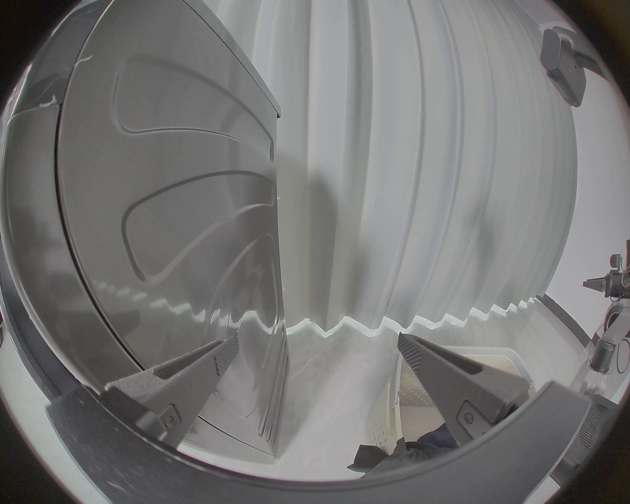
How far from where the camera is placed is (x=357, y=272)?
0.721 metres

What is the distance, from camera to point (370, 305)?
0.736 metres

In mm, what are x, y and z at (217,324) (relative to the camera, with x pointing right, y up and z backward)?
(-94, -72, -145)

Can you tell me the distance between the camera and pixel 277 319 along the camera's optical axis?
40.7 cm

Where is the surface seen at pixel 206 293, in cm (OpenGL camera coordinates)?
(-9.4, -3.7, -13.0)

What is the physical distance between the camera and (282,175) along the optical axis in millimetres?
505

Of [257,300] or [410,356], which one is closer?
[410,356]

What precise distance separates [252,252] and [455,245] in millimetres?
816

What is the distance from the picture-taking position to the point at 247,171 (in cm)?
20.3

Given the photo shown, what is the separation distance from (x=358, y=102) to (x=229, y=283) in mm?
603

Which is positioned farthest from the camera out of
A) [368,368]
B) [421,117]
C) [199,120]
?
[368,368]

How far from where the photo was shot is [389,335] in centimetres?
76.1

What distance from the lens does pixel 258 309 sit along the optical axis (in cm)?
26.5

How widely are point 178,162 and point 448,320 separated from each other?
122.2 centimetres

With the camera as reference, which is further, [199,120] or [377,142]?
[377,142]

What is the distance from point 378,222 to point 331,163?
0.900ft

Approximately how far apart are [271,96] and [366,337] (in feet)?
3.070

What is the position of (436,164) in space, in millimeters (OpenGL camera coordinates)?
(443, 314, -496)

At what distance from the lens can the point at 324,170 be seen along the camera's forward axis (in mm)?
521

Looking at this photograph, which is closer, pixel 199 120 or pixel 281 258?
pixel 199 120

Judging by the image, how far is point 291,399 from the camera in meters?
0.483

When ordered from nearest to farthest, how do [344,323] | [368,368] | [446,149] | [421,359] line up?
[421,359] → [446,149] → [368,368] → [344,323]

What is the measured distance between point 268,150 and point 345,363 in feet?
2.535
